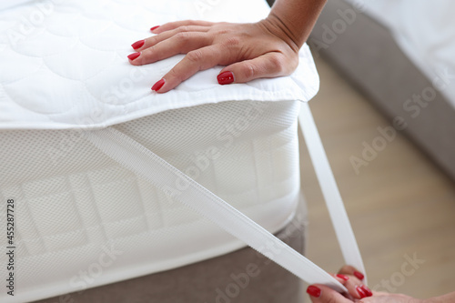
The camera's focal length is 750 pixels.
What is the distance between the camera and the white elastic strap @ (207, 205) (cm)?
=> 72.6
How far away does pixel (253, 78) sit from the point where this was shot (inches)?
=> 29.2
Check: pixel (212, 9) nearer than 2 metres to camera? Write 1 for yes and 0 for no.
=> 1
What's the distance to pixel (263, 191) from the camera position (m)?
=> 0.816
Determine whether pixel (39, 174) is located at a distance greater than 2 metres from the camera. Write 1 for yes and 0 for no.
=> 0
